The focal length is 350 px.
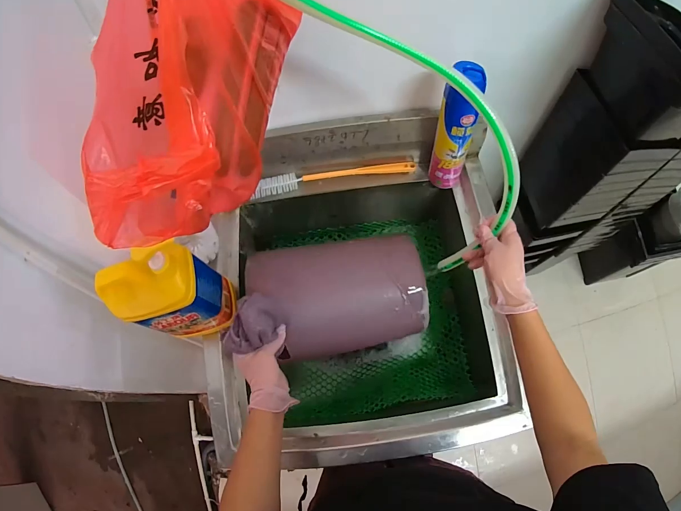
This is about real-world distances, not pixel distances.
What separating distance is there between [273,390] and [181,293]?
0.18 m

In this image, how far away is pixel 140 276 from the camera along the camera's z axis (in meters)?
0.40

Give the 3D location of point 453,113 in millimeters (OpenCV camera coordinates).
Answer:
(176, -228, 504)

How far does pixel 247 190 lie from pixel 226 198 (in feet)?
0.09

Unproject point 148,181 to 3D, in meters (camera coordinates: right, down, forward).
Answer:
(-0.135, -0.051, 0.213)

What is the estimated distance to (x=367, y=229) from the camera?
896 mm

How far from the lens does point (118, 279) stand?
402mm

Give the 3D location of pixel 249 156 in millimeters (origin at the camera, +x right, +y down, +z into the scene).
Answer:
(-107, -114, 385)

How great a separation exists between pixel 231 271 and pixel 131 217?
409 mm

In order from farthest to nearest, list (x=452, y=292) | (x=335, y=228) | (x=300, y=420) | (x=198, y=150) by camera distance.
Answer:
(x=335, y=228)
(x=452, y=292)
(x=300, y=420)
(x=198, y=150)

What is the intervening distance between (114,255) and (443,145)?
59.2 centimetres

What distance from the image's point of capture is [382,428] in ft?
1.79

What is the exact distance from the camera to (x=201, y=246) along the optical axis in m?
0.62

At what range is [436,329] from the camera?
78.4cm

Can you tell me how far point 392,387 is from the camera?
0.71 metres

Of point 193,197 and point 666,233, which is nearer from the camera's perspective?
point 193,197

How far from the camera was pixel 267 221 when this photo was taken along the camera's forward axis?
2.536 feet

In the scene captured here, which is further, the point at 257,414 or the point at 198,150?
the point at 257,414

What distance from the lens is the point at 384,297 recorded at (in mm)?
546

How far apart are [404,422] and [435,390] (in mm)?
151

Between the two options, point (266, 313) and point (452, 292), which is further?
point (452, 292)

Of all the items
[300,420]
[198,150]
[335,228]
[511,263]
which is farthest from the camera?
[335,228]

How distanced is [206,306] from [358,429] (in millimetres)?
327
